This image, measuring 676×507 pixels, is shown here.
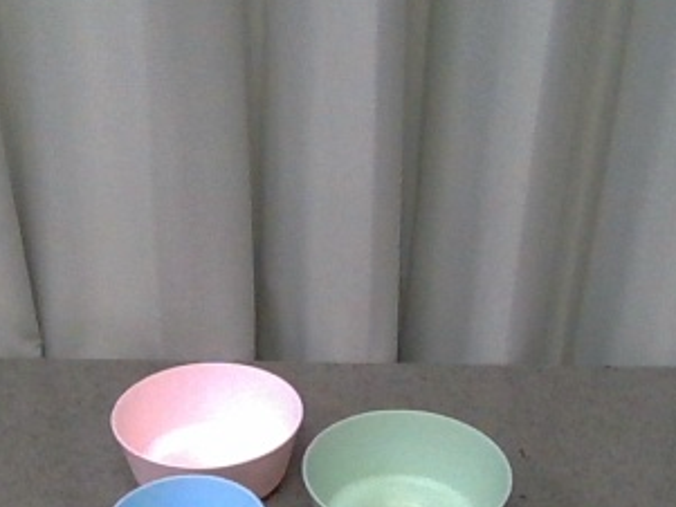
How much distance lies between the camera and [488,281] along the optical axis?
2.316ft

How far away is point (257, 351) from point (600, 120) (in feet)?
1.050

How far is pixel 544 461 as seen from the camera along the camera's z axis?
590mm

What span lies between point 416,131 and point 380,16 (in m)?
0.099

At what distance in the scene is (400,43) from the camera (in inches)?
24.34

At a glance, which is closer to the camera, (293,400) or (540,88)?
(293,400)

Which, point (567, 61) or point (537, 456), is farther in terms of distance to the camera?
point (567, 61)

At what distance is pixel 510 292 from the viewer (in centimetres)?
69.9

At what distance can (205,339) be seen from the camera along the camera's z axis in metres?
0.698

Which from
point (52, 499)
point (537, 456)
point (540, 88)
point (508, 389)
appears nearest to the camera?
point (52, 499)

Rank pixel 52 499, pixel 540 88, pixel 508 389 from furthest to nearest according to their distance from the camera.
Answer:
pixel 508 389, pixel 540 88, pixel 52 499

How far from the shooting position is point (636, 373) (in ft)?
2.318

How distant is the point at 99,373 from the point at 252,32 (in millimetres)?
278

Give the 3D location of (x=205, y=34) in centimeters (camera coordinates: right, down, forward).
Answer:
(-8.8, -14.2, 60.8)

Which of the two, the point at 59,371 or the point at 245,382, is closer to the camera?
the point at 245,382

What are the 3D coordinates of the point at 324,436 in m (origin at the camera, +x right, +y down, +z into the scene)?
(-0.008, 0.110, 0.531)

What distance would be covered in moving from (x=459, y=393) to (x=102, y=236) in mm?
292

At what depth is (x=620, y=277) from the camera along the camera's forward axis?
0.728m

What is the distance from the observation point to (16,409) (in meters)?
0.633

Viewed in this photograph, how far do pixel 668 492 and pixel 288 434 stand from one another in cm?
24.6

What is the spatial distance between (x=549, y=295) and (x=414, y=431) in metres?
0.227

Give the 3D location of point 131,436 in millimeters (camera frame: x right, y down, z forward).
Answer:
(-131, 116, 554)

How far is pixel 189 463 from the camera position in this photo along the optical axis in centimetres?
57.1
